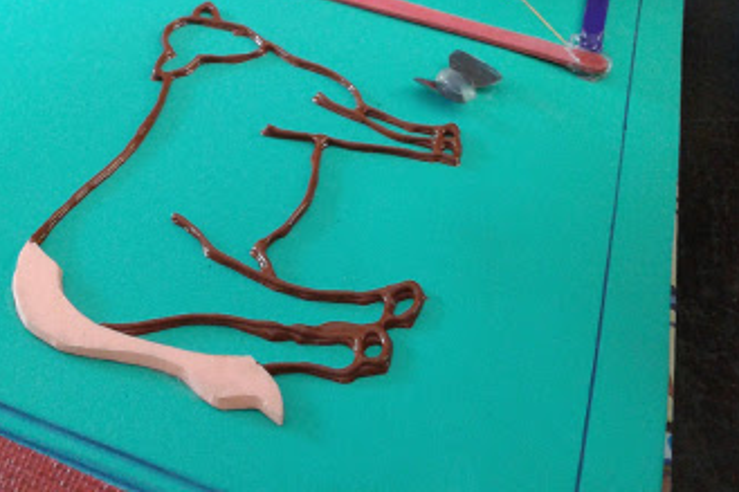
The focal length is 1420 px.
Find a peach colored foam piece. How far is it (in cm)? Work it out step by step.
Location: (135, 351)
Edges: (14, 288), (281, 410)
Span in the image = √((281 − 14)² + (410 − 288)²) = 294 px
Actual span ≈ 5.4 cm
Depth = focal length × actual span ÷ span in the image = 1420 × 5.4 ÷ 294 = 26.1 cm
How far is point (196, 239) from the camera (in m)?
0.283
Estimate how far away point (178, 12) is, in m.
0.334
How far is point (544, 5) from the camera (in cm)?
35.5
